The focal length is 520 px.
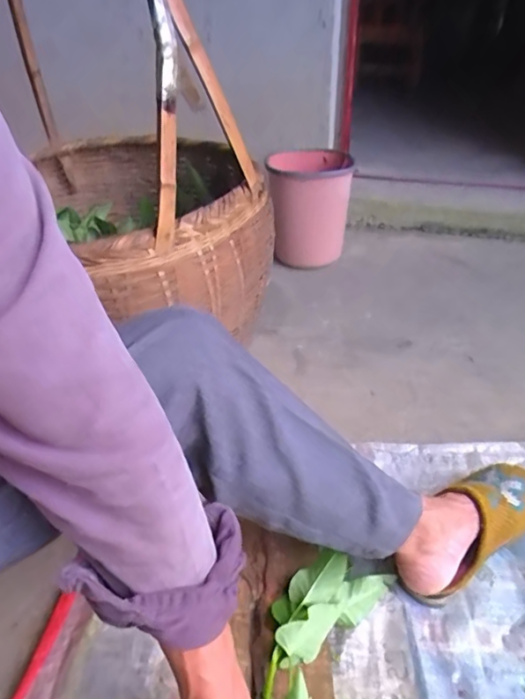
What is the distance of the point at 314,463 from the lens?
1.684 ft

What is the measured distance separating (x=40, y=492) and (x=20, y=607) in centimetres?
41.3

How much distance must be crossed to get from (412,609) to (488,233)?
1.24 metres

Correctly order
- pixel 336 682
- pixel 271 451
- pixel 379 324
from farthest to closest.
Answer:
pixel 379 324 > pixel 336 682 > pixel 271 451

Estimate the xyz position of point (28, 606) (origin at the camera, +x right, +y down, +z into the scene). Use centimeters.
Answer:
(-28.8, 31.6, 64.0)

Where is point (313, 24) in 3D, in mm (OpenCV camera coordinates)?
(131, -839, 1340)

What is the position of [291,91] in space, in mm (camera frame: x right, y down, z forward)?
(79, -715, 1442)

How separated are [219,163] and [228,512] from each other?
0.70 m

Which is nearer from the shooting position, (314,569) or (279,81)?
(314,569)

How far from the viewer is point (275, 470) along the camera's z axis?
1.631ft

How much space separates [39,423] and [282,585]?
44.4cm

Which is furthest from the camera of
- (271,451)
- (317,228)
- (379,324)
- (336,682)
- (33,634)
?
(317,228)

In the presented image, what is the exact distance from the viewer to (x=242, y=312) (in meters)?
0.72

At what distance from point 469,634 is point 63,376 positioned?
0.57 m

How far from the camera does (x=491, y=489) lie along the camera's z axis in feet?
2.24

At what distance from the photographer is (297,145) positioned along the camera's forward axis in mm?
1492

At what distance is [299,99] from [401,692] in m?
1.38

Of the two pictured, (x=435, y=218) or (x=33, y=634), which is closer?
(x=33, y=634)

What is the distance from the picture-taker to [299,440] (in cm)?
50.0

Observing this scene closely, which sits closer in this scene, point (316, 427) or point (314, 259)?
point (316, 427)

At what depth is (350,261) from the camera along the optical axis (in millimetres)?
1492

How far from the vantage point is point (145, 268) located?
1.993ft

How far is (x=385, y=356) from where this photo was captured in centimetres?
107.8
